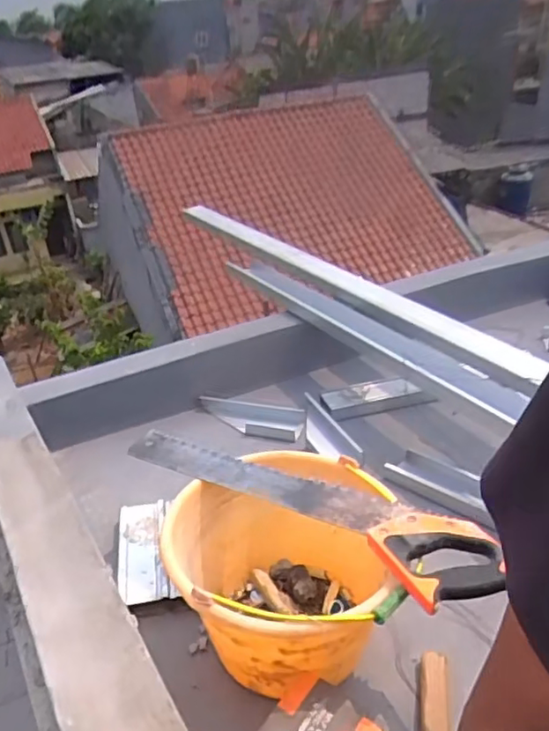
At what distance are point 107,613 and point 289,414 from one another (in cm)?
73.4

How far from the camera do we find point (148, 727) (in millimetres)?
514

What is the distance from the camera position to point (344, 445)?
4.029 feet

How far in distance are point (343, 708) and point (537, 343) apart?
1210mm

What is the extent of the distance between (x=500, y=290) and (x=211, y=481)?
1209 millimetres

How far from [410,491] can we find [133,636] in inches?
24.71

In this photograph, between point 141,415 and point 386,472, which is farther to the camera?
point 141,415

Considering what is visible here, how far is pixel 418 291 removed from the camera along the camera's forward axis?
1.62 m

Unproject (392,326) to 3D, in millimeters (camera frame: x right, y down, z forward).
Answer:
(252, -79, 1318)

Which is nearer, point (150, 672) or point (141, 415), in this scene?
point (150, 672)

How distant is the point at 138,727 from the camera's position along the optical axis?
0.51 m

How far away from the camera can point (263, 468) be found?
83.4cm

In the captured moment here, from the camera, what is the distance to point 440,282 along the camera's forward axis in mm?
1638

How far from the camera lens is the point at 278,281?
1652 mm

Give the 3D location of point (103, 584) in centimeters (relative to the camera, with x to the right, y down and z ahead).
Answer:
(-19.6, 25.3, 67.0)

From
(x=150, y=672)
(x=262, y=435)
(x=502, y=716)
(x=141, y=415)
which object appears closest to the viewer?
(x=502, y=716)

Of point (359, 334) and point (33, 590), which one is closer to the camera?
point (33, 590)

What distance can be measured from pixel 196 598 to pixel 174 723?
138 mm

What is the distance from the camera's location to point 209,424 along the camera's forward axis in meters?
1.33

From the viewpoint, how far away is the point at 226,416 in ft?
4.42

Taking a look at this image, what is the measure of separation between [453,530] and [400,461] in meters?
0.47

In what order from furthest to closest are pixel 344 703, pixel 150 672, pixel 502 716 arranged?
1. pixel 344 703
2. pixel 150 672
3. pixel 502 716

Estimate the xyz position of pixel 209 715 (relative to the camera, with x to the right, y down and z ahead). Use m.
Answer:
(-0.086, 0.462, 0.758)
